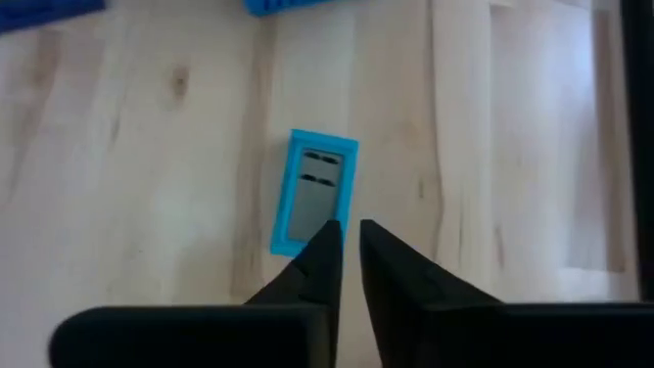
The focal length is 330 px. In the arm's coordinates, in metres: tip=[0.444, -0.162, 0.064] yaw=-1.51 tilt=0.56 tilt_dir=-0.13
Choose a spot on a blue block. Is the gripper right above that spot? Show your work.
Blue block: at (316, 189)
Going straight down, the gripper lands at: (331, 242)
Gap right in the picture ≈ -0.009 m
Gap up in the picture ≈ 0.027 m
Picture right, in the arm's axes = (cos(yaw), sin(yaw)) = (cos(-1.51), sin(-1.51)) = (0.061, -0.998)
Picture up, in the arm's axes = (-sin(yaw), cos(yaw)) = (0.998, 0.061)
Move = gap right × picture right + gap up × picture up = -0.009 × (0.061, -0.998) + 0.027 × (0.998, 0.061) = (0.026, 0.011) m
Target = tip + move = (0.444, -0.162) + (0.026, 0.011) = (0.470, -0.151) m
Length of the move = √(0.026² + 0.011²) = 0.028 m
Lined up (within 0.02 m)? 0.028 ≥ 0.02, so no
